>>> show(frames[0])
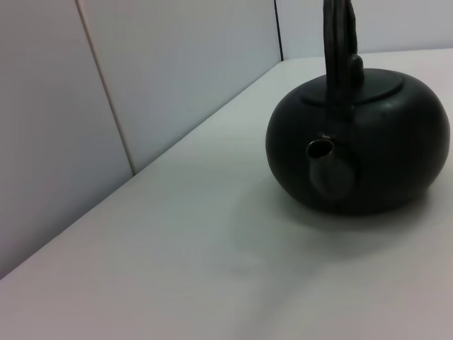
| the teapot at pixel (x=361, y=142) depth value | 28 cm |
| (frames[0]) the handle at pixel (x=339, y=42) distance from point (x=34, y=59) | 24 cm |
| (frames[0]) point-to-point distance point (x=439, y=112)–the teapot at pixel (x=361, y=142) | 6 cm |
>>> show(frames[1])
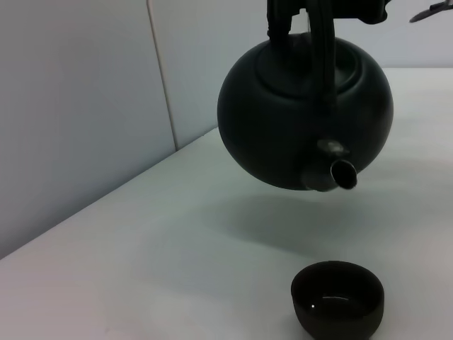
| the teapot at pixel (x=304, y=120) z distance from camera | 25 cm |
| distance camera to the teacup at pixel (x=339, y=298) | 27 cm |
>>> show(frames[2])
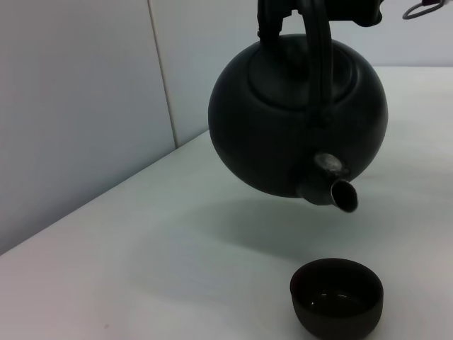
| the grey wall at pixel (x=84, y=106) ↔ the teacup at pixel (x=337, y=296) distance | 30 cm |
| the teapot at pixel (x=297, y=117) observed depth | 25 cm |
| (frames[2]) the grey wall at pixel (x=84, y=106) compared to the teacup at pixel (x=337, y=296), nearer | The teacup |
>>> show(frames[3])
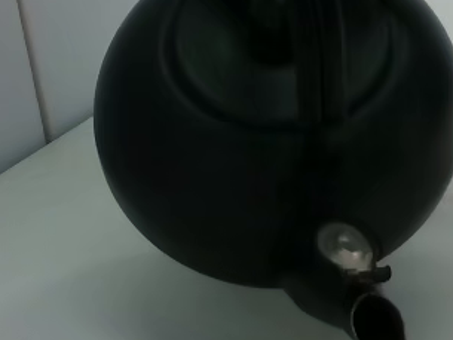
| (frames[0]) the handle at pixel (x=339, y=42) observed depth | 27 cm |
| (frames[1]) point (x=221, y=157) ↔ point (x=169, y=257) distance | 20 cm |
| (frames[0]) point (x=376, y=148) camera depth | 28 cm |
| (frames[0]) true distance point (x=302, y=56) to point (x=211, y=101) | 24 cm |
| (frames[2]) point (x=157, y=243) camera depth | 36 cm |
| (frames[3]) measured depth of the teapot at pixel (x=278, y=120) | 27 cm |
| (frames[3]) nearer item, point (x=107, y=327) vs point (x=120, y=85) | Point (x=120, y=85) |
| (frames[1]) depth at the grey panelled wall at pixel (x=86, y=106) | 44 cm |
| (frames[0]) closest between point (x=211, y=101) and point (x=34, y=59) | Point (x=34, y=59) |
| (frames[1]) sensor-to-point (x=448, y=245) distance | 31 cm |
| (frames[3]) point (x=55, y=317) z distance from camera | 37 cm |
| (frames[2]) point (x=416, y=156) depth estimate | 44 cm |
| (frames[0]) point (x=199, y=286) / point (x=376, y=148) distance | 15 cm |
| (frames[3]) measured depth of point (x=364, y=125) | 27 cm |
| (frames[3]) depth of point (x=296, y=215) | 27 cm |
